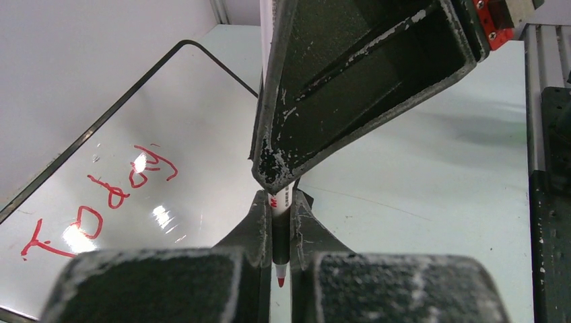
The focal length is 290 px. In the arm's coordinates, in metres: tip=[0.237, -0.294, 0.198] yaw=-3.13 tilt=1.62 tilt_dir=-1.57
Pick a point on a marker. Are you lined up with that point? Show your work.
Marker: pixel (280, 200)
Going straight down, the gripper lands at: (319, 309)
Gap right in the picture ≈ 0.004 m
Gap up in the picture ≈ -0.021 m (measured in the arm's xy plane; from this camera angle, the point appears above the landing spot)
Picture right, in the arm's axes = (cos(yaw), sin(yaw)) = (cos(-3.13), sin(-3.13)) = (-1.000, -0.012)
Picture up, in the arm's axes = (-sin(yaw), cos(yaw)) = (0.012, -1.000)
Move = gap right * picture right + gap up * picture up = 0.004 * (-1.000, -0.012) + (-0.021) * (0.012, -1.000) = (-0.004, 0.021) m
Goal = tip + move = (0.237, -0.294) + (-0.004, 0.021) = (0.233, -0.273) m
Length of the move = sqrt((-0.004)^2 + 0.021^2) = 0.021 m
Lined up (within 0.02 m)? 0.021 >= 0.02, so no
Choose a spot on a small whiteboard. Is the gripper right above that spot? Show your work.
Small whiteboard: pixel (153, 188)
Going straight down, the gripper lands at: (319, 309)
Gap right in the picture ≈ -0.130 m
Gap up in the picture ≈ 0.071 m
Picture right, in the arm's axes = (cos(yaw), sin(yaw)) = (cos(-3.13), sin(-3.13)) = (-1.000, -0.012)
Picture up, in the arm's axes = (-sin(yaw), cos(yaw)) = (0.012, -1.000)
Move = gap right * picture right + gap up * picture up = -0.130 * (-1.000, -0.012) + 0.071 * (0.012, -1.000) = (0.131, -0.069) m
Goal = tip + move = (0.237, -0.294) + (0.131, -0.069) = (0.368, -0.363) m
Length of the move = sqrt(0.131^2 + (-0.069)^2) = 0.148 m
Lined up (within 0.02 m)? 0.148 >= 0.02, so no
